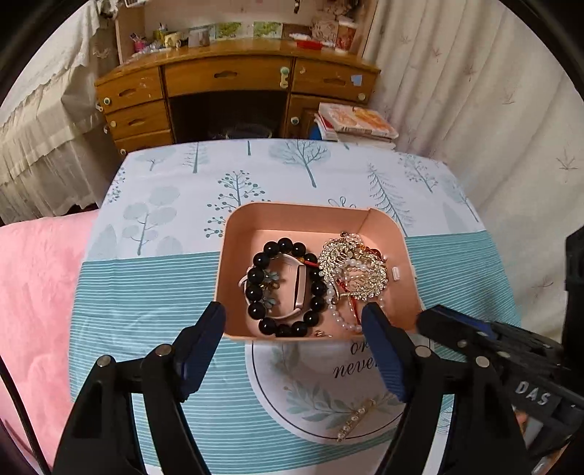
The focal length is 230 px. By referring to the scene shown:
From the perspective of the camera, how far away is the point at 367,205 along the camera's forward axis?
0.970 ft

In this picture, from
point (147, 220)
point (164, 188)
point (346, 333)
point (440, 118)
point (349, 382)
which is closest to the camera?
point (349, 382)

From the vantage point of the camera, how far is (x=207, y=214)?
257 mm

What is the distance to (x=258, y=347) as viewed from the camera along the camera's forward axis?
0.19 meters

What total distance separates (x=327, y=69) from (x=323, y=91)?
0.325 ft

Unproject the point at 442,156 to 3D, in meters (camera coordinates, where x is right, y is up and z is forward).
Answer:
(0.425, 0.256, 0.484)

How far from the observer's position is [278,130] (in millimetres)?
991

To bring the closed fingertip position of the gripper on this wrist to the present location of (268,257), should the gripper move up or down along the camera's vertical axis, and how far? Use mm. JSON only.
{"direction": "up", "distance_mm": 27}

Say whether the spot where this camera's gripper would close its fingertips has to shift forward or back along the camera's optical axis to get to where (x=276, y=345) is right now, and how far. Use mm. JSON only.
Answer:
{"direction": "forward", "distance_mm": 62}

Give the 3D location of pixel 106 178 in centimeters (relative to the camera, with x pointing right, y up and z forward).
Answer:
(-95.8, 36.4, 83.3)

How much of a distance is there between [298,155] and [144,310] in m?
0.30

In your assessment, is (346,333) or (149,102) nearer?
(346,333)

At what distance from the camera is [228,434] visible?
0.469ft

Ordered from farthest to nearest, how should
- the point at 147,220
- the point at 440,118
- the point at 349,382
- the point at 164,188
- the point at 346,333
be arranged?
the point at 440,118
the point at 164,188
the point at 147,220
the point at 346,333
the point at 349,382

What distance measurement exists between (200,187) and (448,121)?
68.3cm

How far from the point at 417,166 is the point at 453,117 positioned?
31.4 centimetres

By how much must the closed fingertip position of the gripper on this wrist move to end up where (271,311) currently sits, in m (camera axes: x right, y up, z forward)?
(-0.018, -0.023, 0.068)

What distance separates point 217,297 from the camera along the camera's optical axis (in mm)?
164

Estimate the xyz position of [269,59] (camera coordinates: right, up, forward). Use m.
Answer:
(-0.078, 0.682, 0.595)

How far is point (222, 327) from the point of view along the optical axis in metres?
0.11

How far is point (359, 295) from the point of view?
0.675ft

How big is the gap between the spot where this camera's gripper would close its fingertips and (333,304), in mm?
87

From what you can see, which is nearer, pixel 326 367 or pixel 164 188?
pixel 326 367

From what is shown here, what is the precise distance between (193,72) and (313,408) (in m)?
0.98

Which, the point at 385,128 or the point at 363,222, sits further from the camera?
the point at 385,128

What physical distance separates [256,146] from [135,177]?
201 millimetres

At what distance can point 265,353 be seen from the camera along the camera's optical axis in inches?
7.40
